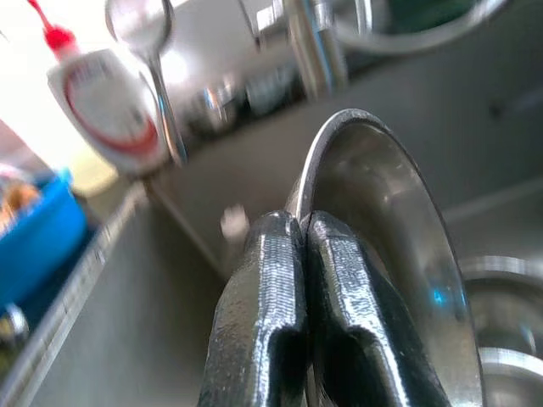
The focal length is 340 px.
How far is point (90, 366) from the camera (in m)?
0.231
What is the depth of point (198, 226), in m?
0.408
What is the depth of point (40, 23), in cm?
31.5
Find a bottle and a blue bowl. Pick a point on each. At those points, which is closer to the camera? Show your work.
Bottle: at (100, 89), depth ≈ 32.7 cm
Blue bowl: at (46, 235), depth ≈ 27.6 cm
Depths: 27.6 < 32.7
Closer to the camera: blue bowl
